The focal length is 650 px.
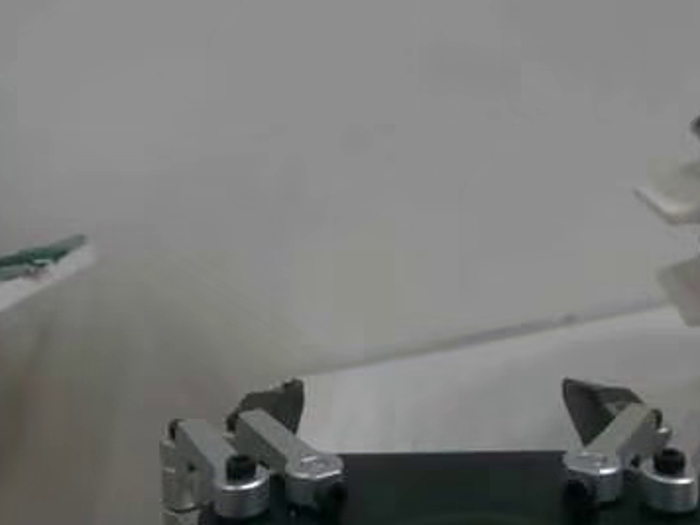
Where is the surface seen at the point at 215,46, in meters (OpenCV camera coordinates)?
(-0.134, -0.217, 0.654)

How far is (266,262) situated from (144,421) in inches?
10.07

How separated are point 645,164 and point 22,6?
652mm

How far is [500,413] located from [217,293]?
1.131 feet

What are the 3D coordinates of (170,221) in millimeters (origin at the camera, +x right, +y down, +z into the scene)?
(-193, -45, 716)

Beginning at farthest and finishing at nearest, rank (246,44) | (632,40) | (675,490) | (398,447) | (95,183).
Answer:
(95,183) > (246,44) > (632,40) > (398,447) > (675,490)

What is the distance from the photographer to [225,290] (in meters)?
0.729

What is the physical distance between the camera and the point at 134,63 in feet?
2.204

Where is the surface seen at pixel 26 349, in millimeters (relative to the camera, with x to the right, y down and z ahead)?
(-376, 100, 788)

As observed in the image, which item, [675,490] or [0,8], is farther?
[0,8]

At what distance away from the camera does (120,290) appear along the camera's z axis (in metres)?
0.748

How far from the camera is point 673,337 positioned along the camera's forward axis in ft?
1.924

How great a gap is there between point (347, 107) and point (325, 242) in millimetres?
145

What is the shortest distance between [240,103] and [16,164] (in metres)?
0.261

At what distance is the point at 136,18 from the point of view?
658mm

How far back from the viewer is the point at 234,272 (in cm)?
72.2

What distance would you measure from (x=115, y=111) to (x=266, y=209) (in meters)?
0.187

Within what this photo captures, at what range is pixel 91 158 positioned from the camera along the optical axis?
709mm

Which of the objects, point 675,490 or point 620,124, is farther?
point 620,124

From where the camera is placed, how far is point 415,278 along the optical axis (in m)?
0.693

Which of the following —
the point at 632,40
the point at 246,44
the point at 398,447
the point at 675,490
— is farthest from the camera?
the point at 246,44

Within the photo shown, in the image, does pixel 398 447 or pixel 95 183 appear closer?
pixel 398 447

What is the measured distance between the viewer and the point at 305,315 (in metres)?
0.724
